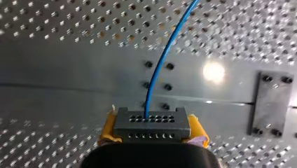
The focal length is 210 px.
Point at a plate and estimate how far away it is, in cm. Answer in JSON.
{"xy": [271, 101], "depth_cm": 30.9}
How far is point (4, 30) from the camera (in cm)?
27.9
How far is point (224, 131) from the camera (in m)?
0.319
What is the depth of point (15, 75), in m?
0.290
